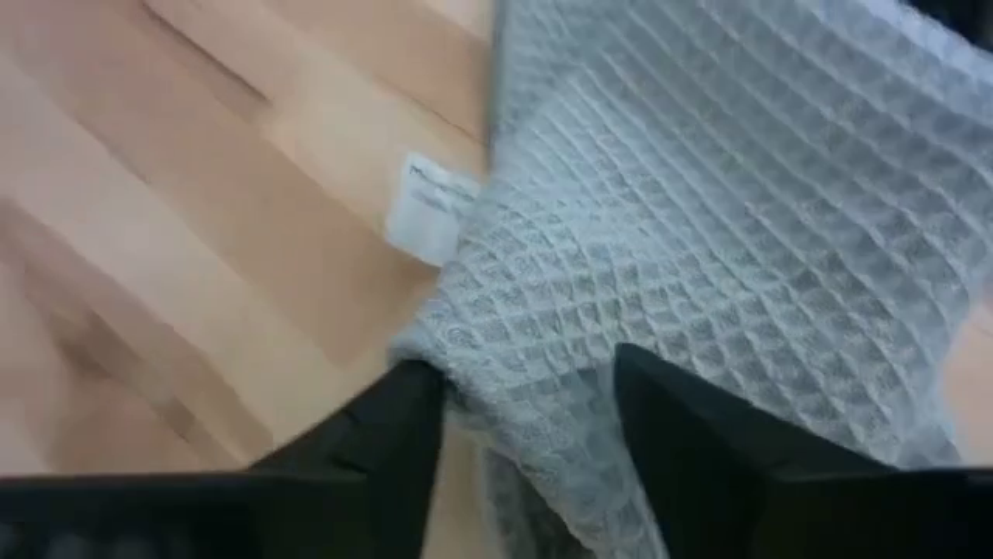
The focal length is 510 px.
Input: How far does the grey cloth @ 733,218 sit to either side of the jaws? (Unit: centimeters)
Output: right 6.1 cm
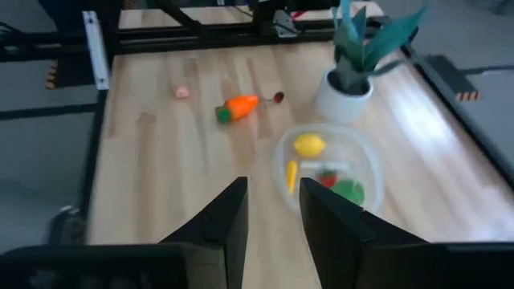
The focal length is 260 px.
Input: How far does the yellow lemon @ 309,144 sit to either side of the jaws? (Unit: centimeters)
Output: right 8.1 cm
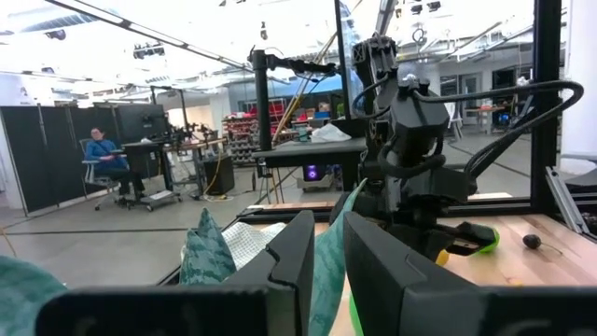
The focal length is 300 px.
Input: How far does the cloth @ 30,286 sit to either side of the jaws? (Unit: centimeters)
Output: left 13.8 cm
